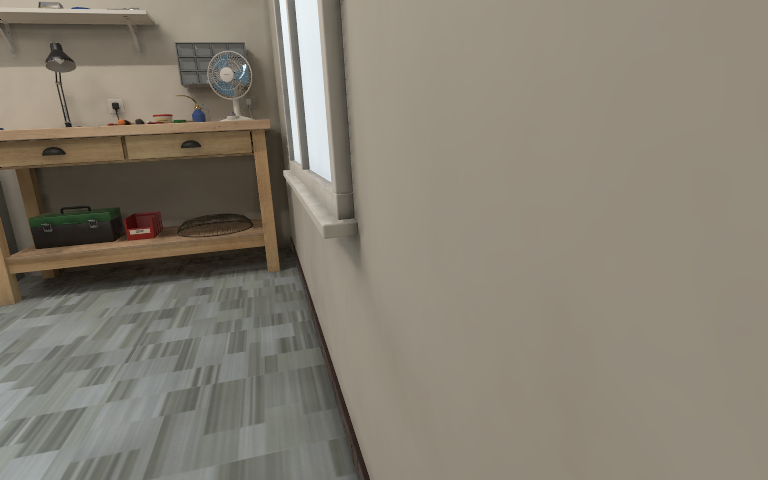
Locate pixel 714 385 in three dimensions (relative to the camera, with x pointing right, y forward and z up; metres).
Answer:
(0.114, 0.151, -0.050)

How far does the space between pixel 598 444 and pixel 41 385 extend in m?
1.844

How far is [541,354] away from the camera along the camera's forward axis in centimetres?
25.2

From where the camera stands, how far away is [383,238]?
22.74 inches

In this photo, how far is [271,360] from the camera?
157.8 centimetres

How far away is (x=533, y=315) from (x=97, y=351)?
6.362 ft

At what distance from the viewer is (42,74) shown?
2.584m

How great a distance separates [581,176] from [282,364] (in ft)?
4.895

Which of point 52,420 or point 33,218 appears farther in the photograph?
point 33,218

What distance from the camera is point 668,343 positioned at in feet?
0.550

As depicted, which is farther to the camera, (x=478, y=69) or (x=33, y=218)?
(x=33, y=218)

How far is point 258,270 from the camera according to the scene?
267.1cm

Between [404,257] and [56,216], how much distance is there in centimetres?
265.6

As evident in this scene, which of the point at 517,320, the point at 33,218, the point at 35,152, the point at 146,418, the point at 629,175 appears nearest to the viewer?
the point at 629,175

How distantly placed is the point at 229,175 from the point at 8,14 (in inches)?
54.27

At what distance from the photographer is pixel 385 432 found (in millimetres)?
704

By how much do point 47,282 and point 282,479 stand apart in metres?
2.441

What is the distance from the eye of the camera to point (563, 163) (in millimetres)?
215

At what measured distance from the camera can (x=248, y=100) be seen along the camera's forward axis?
2.880m

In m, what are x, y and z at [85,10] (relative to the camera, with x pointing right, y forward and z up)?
(-1.621, 2.376, 1.247)

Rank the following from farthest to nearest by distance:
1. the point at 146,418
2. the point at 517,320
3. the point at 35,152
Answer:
the point at 35,152
the point at 146,418
the point at 517,320

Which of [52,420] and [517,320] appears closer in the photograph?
[517,320]

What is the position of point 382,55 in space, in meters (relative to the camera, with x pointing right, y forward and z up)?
(-0.002, 0.491, 0.207)
